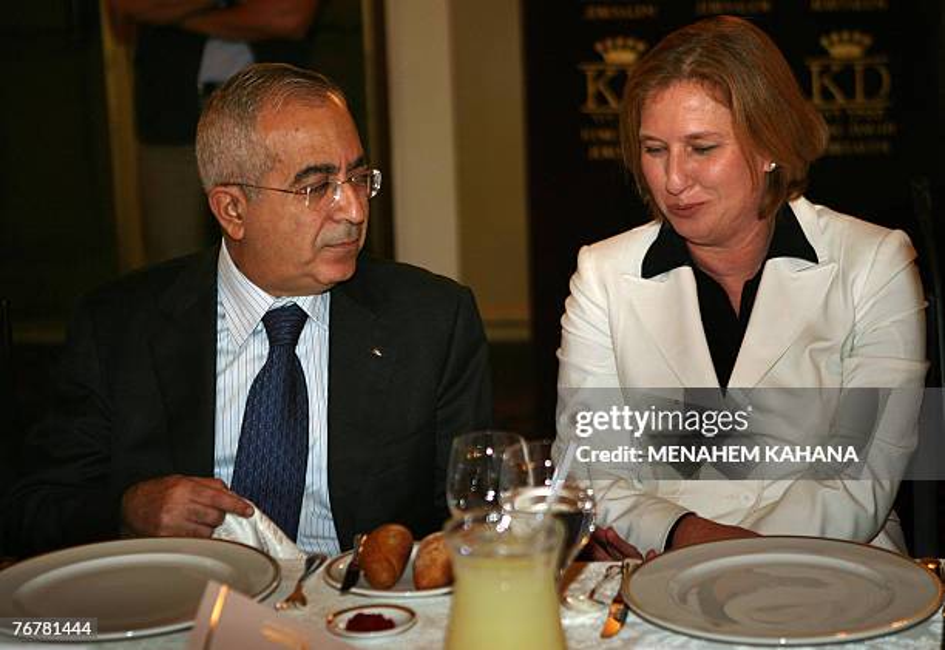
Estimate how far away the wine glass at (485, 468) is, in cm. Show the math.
Opposite edges: (490, 430), (458, 517)
Real size ≈ 9.5 cm
Size in the image = sqrt((490 - 458)^2 + (517 - 430)^2) = 93 px
Focal length ≈ 1270 px
Distance = focal length * real size / size in the image = 1270 * 9.5 / 93 = 129.7 cm
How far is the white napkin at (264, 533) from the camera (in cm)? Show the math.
Opposite edges: (218, 525), (306, 555)
Real size ≈ 11.6 cm
Size in the image = sqrt((306 - 218)^2 + (555 - 525)^2) = 93 px
Distance = focal length * real size / size in the image = 1270 * 11.6 / 93 = 158.4 cm
